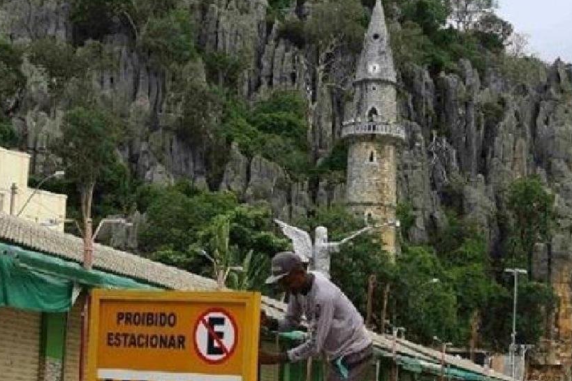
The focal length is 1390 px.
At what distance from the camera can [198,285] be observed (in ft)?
120

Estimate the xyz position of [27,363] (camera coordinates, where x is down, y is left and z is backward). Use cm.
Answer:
(315, 471, -2522)

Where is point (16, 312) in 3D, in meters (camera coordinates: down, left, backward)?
(2.19, 4.81, -24.68)

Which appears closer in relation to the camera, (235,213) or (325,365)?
(325,365)

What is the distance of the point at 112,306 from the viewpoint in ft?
28.0

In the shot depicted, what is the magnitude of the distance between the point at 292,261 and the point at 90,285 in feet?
48.1

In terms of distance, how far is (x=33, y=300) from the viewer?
22.2 meters

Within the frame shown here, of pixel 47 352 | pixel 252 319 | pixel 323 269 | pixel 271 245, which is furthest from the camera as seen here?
pixel 271 245

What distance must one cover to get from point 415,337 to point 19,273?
193 feet

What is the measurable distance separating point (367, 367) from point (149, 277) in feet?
67.2

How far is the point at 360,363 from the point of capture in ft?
31.3

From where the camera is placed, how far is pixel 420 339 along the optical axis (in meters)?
79.8

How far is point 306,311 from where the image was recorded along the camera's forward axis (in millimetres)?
9403

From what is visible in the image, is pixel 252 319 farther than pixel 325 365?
No

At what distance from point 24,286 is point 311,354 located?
13.3 meters

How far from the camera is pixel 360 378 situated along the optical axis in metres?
9.63

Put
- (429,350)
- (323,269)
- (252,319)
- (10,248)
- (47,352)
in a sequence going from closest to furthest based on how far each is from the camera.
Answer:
(252,319) < (10,248) < (47,352) < (323,269) < (429,350)

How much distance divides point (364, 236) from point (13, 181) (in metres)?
20.2

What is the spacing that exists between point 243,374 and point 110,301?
1085mm

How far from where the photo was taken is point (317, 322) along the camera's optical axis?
9.36 meters

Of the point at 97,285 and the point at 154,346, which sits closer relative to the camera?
the point at 154,346

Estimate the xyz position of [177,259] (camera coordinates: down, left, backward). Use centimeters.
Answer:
(350, 555, -7075)

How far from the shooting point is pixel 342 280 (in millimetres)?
75003
